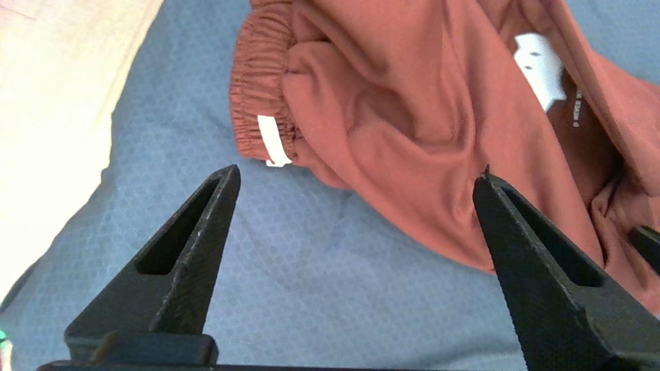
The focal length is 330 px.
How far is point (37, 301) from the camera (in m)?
0.235
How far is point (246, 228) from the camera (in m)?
0.245
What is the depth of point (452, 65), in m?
0.218
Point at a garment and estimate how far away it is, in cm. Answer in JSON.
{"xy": [404, 96], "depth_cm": 20.4}
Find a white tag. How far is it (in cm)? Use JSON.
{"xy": [266, 121], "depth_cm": 21.1}
